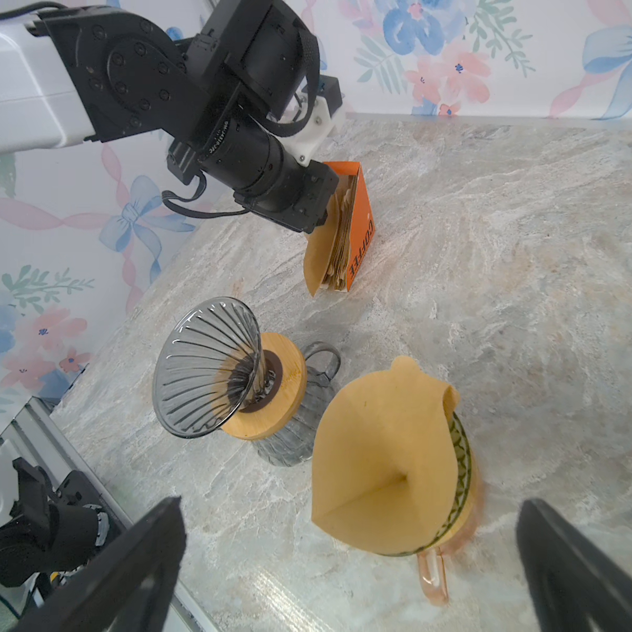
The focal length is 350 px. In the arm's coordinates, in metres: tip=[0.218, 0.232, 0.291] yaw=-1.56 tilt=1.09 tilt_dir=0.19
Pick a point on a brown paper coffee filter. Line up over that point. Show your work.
Brown paper coffee filter: at (384, 457)
Where the gripper would land: (419, 543)
Offset right in the picture ≈ -0.027 m
Offset up in the picture ≈ 0.053 m
Picture right, in the arm's axes = (cos(yaw), sin(yaw)) = (cos(-1.56), sin(-1.56)) = (0.011, -1.000)
Picture up, in the arm's axes = (-sin(yaw), cos(yaw)) = (1.000, 0.011)
Move = offset right × picture right + offset up × picture up = -0.027 × (0.011, -1.000) + 0.053 × (1.000, 0.011) = (0.053, 0.028) m
New position = tip + move = (0.218, 0.232) + (0.053, 0.028) = (0.271, 0.260) m
Length of the move = √(0.053² + 0.028²) = 0.060 m
Lined up to begin with (within 0.02 m)? 0.060 ≥ 0.02, so no
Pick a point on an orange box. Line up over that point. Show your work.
Orange box: at (342, 240)
Where the gripper would land: (419, 543)
Offset right in the picture ≈ -0.083 m
Offset up in the picture ≈ 0.329 m
Picture right, in the arm's axes = (cos(yaw), sin(yaw)) = (cos(-1.56), sin(-1.56)) = (0.011, -1.000)
Picture up, in the arm's axes = (-sin(yaw), cos(yaw)) = (1.000, 0.011)
Move = offset right × picture right + offset up × picture up = -0.083 × (0.011, -1.000) + 0.329 × (1.000, 0.011) = (0.328, 0.087) m
New position = tip + move = (0.218, 0.232) + (0.328, 0.087) = (0.546, 0.319) m
Length of the move = √(0.328² + 0.087²) = 0.339 m
Lined up to begin with (within 0.02 m)? 0.339 ≥ 0.02, so no
